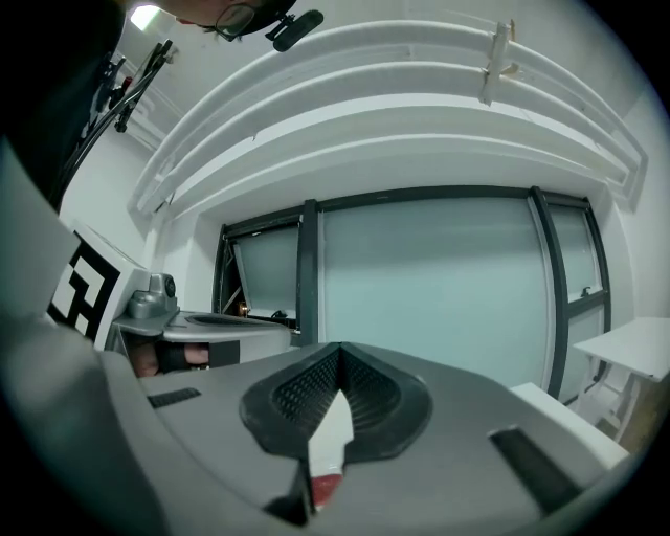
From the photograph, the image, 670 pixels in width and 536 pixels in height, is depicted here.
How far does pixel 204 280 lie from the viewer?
1091 millimetres

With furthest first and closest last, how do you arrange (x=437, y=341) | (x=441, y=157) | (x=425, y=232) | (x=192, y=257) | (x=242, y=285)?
(x=242, y=285) > (x=192, y=257) > (x=425, y=232) > (x=437, y=341) > (x=441, y=157)

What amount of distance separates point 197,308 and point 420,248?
1665mm

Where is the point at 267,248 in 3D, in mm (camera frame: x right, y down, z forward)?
(-574, -156, 1230)

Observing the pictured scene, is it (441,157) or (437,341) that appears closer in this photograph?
(441,157)

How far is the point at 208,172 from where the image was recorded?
889 mm

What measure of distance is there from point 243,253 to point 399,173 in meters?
1.40

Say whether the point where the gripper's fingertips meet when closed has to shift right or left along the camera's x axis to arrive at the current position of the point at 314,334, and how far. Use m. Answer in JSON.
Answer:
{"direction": "left", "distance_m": 0.126}

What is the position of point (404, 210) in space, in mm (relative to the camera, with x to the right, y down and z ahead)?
(422, -358, 922)

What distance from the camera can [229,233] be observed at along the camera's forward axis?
4.070ft

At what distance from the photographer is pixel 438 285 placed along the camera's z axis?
795mm

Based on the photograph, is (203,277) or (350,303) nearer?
(350,303)

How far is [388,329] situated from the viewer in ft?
2.72

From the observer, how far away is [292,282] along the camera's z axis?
1.19m

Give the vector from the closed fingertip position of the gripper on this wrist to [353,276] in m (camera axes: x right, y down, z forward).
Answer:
(0.101, 0.002, 0.832)

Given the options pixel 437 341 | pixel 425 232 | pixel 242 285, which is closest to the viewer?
pixel 437 341

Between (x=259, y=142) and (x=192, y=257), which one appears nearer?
(x=259, y=142)

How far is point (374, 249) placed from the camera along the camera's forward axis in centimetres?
93.4

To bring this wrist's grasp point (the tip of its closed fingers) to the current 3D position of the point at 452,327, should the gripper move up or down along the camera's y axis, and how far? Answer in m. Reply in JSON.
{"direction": "down", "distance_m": 0.275}

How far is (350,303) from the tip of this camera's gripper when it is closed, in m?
0.83

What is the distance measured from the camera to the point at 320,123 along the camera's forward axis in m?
0.67

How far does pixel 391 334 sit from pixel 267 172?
1.23 metres

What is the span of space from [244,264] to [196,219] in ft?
1.90

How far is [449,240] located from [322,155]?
2.856 feet

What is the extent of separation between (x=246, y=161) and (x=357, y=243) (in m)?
0.93

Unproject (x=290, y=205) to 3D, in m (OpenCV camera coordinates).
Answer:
(-0.341, -0.449, 1.078)

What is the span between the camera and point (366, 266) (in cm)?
92.7
